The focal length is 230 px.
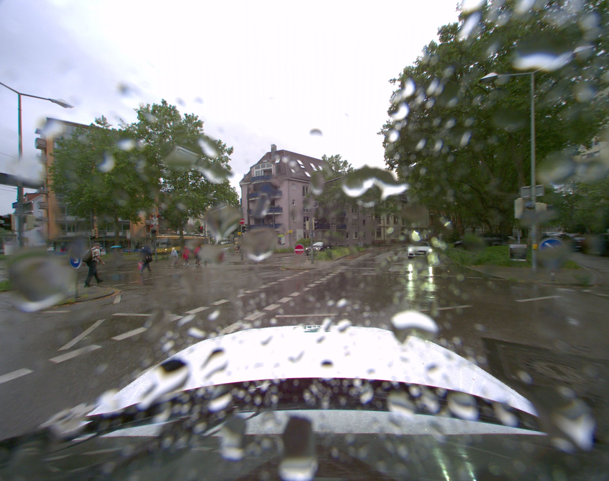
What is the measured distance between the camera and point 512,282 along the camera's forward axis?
27.2 ft

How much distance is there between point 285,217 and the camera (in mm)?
38607

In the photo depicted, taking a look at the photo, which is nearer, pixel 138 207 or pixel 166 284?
pixel 166 284

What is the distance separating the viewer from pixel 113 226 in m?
36.4

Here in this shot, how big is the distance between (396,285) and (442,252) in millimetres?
15806

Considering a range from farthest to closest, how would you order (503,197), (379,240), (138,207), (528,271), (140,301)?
1. (379,240)
2. (138,207)
3. (503,197)
4. (528,271)
5. (140,301)

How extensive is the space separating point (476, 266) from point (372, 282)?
25.6ft

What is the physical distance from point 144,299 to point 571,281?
1310 centimetres

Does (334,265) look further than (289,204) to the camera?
No

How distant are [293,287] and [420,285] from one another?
6.99m

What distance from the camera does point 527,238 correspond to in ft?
26.6

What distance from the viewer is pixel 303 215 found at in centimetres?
4050

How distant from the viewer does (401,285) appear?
24.9ft

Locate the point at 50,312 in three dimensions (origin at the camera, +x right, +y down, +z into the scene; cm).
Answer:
(-689, 193, 608)

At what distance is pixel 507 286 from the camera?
27.2 feet

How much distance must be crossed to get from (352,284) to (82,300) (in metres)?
8.14

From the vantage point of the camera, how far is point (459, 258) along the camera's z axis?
13.5 m

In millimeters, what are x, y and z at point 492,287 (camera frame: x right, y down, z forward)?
(6896, 1781, 8536)

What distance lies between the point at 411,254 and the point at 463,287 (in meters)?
11.5

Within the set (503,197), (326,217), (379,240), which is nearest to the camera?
(503,197)

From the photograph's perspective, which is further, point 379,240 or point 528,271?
point 379,240

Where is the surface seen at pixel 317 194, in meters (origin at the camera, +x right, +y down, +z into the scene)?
(1.65, -8.18, 42.68)

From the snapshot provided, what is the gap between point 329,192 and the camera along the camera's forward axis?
125 ft
